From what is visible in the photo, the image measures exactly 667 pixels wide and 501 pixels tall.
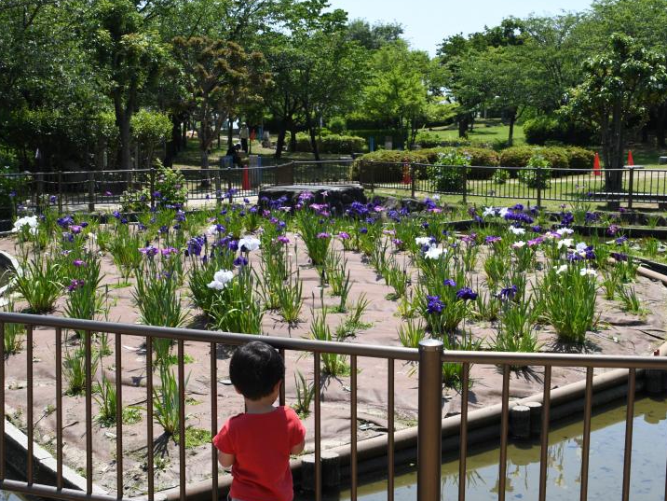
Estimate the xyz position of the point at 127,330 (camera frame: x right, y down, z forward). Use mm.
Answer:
(-881, 342, 3830)

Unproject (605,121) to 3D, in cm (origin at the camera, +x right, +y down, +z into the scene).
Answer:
(747, -354, 2472)

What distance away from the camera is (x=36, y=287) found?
947 centimetres

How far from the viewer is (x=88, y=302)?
8.43m

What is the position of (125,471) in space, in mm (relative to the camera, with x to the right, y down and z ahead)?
(-1320, 1399, 5701)

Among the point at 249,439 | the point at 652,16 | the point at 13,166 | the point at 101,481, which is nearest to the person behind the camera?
the point at 249,439

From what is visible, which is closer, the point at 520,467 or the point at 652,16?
the point at 520,467

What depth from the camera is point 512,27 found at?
75747 millimetres

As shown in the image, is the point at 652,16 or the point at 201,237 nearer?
the point at 201,237

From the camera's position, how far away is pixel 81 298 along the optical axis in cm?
839

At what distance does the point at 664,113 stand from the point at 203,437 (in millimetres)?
43915

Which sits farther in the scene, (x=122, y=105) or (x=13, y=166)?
(x=122, y=105)

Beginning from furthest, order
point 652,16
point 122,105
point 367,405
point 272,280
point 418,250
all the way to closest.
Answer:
point 652,16
point 122,105
point 418,250
point 272,280
point 367,405

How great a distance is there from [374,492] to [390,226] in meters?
8.25

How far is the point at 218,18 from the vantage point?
137 ft

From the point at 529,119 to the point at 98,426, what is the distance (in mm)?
49324

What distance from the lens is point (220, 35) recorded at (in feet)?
136

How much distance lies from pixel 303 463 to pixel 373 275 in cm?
618

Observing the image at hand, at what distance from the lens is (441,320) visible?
8.42m

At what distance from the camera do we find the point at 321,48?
148 feet

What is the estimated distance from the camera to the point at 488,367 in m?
7.83

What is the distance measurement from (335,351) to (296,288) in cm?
571

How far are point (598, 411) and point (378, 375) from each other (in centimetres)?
184
